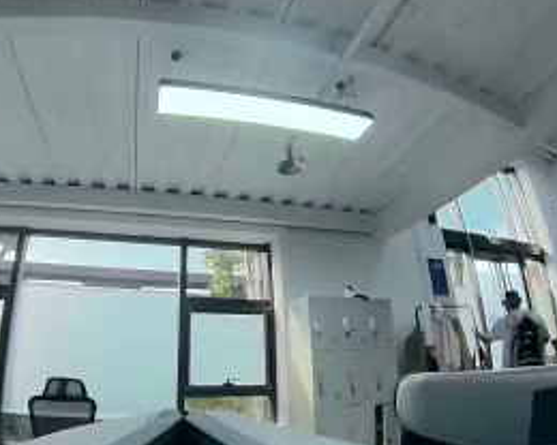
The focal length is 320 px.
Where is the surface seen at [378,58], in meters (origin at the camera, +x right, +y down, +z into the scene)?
(0.563, -0.872, 1.724)

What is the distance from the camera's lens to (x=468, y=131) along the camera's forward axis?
8.355 ft

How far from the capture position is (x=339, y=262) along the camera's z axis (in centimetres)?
346.5

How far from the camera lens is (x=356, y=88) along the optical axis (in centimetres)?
204.1

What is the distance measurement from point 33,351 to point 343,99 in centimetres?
321.0

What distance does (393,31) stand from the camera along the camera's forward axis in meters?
1.692

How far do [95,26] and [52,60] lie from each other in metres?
0.540

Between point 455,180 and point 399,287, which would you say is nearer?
point 455,180

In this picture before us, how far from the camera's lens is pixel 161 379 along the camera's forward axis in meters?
2.552

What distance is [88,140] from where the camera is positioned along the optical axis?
2082 millimetres

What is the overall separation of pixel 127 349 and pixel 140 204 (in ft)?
4.469

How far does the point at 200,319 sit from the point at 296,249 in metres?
1.190

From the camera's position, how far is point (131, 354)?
253.7 centimetres

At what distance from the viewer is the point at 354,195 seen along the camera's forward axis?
11.014ft

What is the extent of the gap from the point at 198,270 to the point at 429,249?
286.9 centimetres

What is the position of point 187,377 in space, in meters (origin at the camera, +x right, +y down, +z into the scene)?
(-0.763, 1.408, 2.624)

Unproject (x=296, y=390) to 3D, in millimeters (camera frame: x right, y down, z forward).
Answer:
(206, 1370, 2514)

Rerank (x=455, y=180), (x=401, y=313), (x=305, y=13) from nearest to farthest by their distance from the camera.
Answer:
(x=305, y=13), (x=455, y=180), (x=401, y=313)

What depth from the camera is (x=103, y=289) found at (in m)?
2.667

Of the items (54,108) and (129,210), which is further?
(129,210)

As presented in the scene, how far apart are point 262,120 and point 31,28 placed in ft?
3.933

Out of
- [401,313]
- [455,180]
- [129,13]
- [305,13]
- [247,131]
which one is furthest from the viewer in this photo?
[401,313]

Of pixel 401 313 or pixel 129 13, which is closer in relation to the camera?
pixel 129 13
